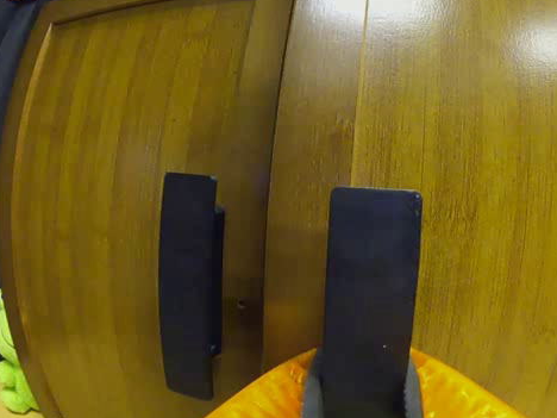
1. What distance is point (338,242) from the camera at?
Roughly 11.7 centimeters.
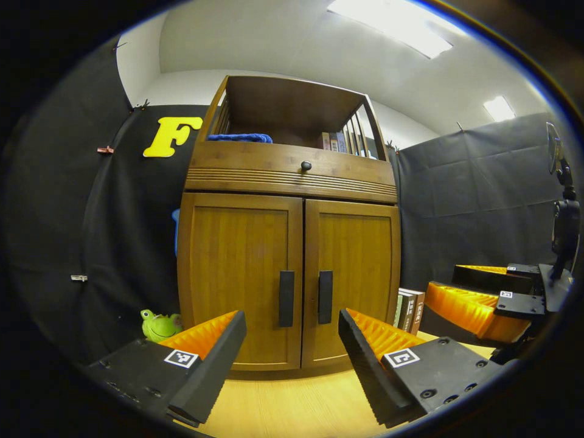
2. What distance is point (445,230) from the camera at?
Roughly 96.2 centimeters.
